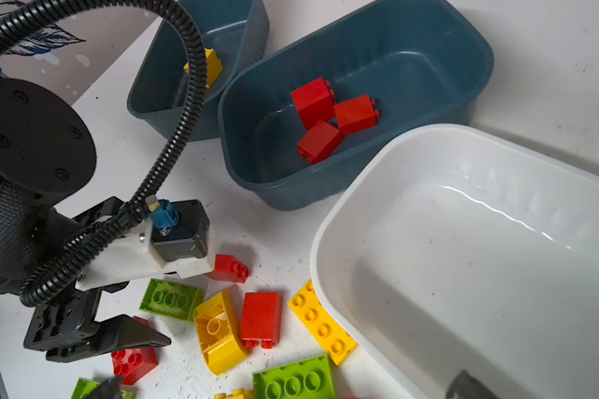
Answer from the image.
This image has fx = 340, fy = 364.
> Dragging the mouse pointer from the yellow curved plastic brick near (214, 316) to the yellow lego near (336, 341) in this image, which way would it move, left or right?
right
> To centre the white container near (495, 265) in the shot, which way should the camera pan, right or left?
right
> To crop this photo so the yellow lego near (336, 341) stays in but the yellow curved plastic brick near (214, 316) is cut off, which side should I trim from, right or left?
left
